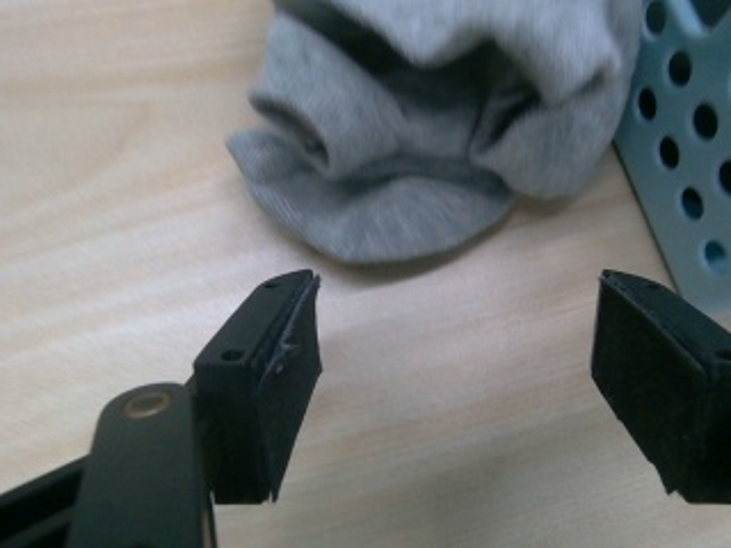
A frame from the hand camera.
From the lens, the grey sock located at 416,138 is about 12.4 centimetres away.
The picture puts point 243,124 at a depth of 14.9 centimetres.
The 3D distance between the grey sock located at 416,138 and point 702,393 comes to 8.6 centimetres.
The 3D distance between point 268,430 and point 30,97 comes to 13.4 centimetres.
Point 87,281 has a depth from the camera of 13.8 centimetres.
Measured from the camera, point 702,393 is 6.4 centimetres away.
